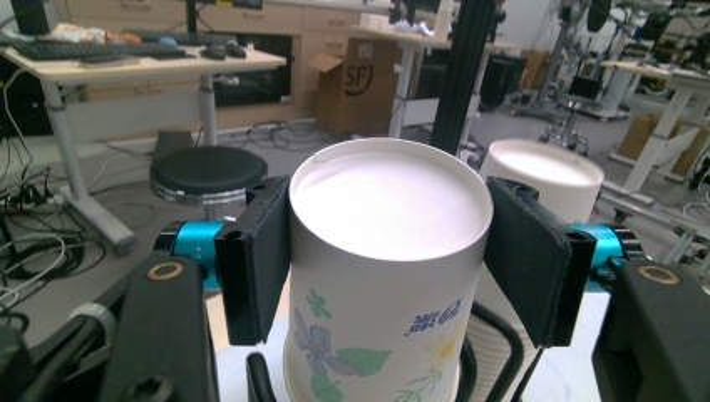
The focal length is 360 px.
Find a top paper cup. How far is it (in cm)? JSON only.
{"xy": [385, 258], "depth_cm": 7.6}
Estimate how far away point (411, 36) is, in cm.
193.5
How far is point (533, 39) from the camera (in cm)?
399.4
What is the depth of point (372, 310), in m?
0.081
